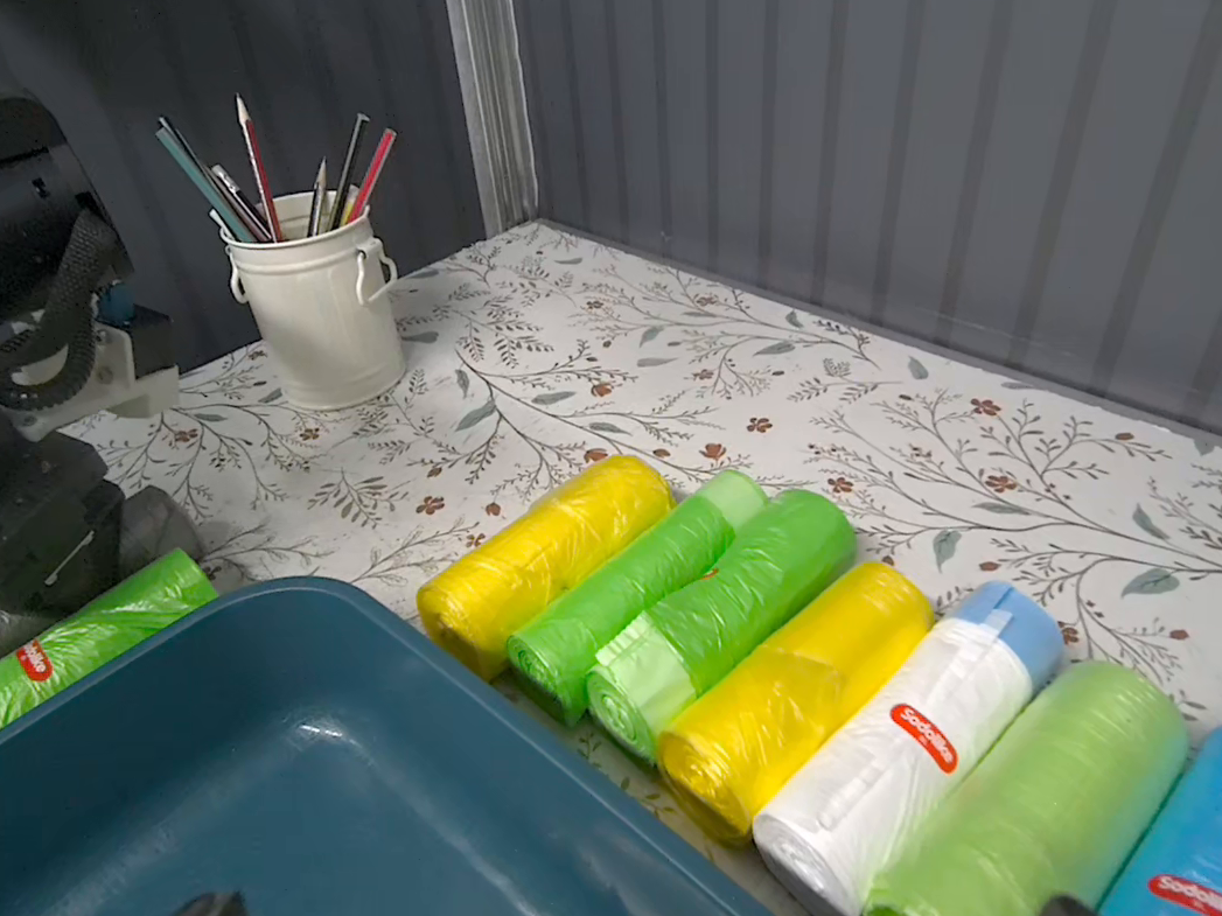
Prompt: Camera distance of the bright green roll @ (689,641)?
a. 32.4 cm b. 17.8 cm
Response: a

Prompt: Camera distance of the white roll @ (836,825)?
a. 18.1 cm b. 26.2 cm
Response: b

